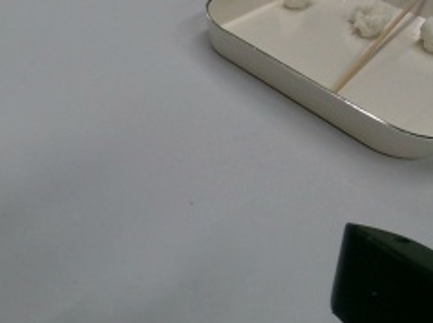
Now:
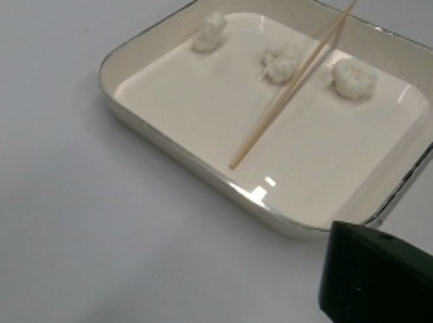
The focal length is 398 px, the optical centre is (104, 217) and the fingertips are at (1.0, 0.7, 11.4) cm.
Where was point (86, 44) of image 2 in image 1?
out of view
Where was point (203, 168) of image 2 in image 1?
[313, 87]
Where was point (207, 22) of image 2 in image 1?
out of view
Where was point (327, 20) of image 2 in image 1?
out of view
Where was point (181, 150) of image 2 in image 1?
[290, 70]
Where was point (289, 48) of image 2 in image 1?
[379, 6]
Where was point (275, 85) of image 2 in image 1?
[364, 38]
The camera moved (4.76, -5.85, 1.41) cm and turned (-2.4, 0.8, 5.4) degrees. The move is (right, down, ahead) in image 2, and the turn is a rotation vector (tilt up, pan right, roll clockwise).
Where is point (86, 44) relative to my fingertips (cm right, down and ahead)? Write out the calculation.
Match in image 1: out of view, so can't triangulate
Estimated depth: about 25.0 cm
Right of the camera = (x - centre x) * depth / focal length = (86 - 104) * 25.0 / 398 = -1.1 cm
Down from the camera = (y - centre y) * depth / focal length = (44 - 217) * 25.0 / 398 = -10.9 cm
From the fingertips = (right, down, depth) - fingertips = (-1.1, -10.9, 25.0) - (1.0, 0.7, 11.4) = (-2.1, -11.6, 13.6) cm
Between the fingers? no
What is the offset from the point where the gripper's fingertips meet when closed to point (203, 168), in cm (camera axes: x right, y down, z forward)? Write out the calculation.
Match in image 1: (313, 87)
Lens distortion: small
Without the rotation = (313, 87) rotated by (2.4, -0.8, -5.4) degrees = (295, 50)
Disparity in y = 50 - 168 = -118 px
Pixels from centre = 50 - 217 = -167 px
Depth = (focal length * move down - pixels from centre * move ahead) / disparity = (398 * (-5.85) - (-167) * 1.41) / (-118) = (-2328.3 - (-235.47)) / (-118) = -2092.83 / (-118) = 17.7 cm
Right of the camera = (x - centre x) * depth / focal length = (203 - 104) * 17.7 / 398 = 4.4 cm
Down from the camera = (y - centre y) * depth / focal length = (168 - 217) * 17.7 / 398 = -2.2 cm
From the fingertips = (right, down, depth) - fingertips = (4.4, -2.2, 17.7) - (1.0, 0.7, 11.4) = (3.4, -2.9, 6.3) cm
Between the fingers? no
